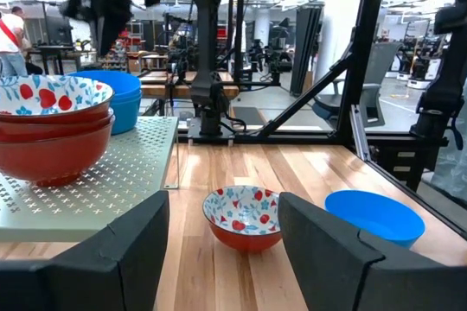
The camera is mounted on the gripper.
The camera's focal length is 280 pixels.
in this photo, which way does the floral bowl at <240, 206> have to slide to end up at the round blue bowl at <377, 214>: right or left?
right

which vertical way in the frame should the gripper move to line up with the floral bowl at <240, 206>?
down

